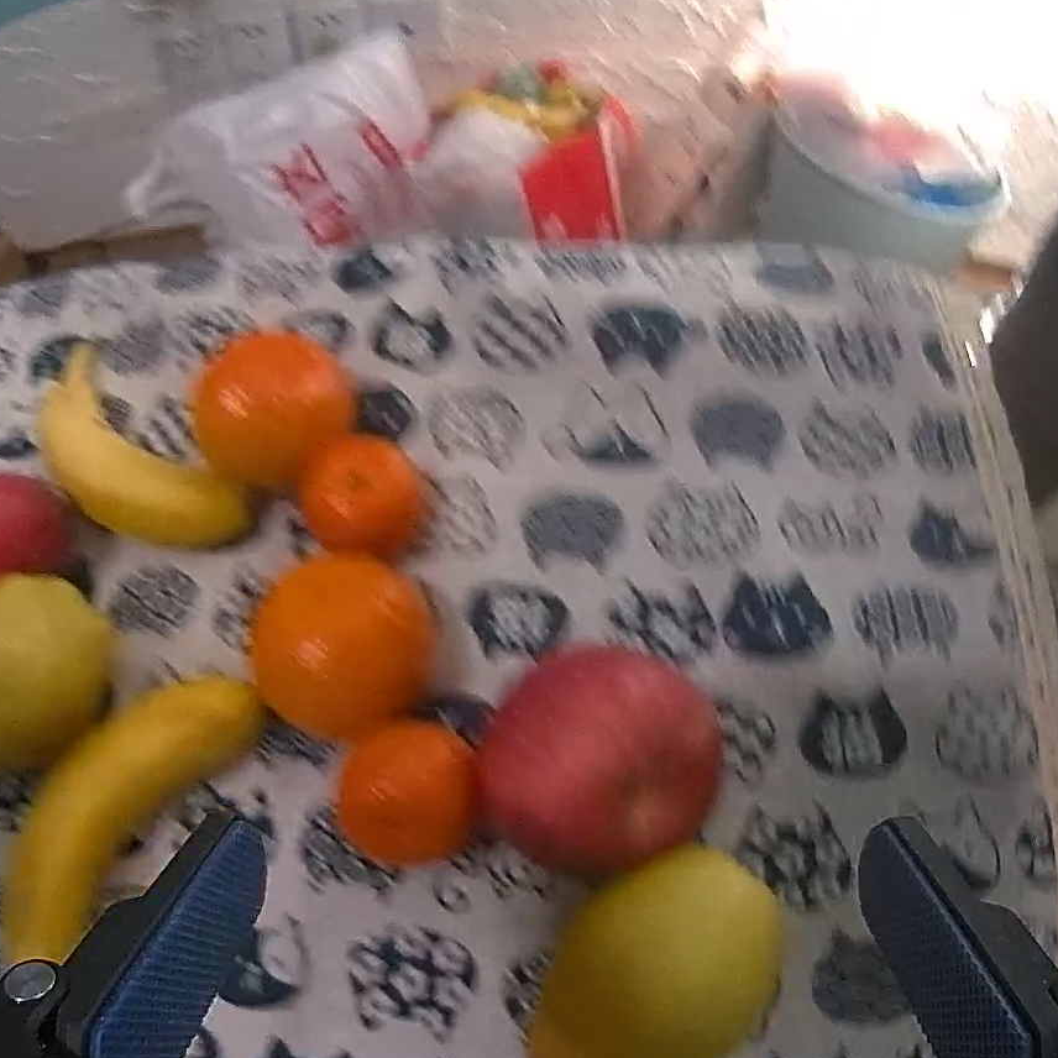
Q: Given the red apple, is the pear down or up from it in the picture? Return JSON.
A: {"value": "down"}
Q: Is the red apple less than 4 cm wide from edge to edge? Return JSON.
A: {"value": false}
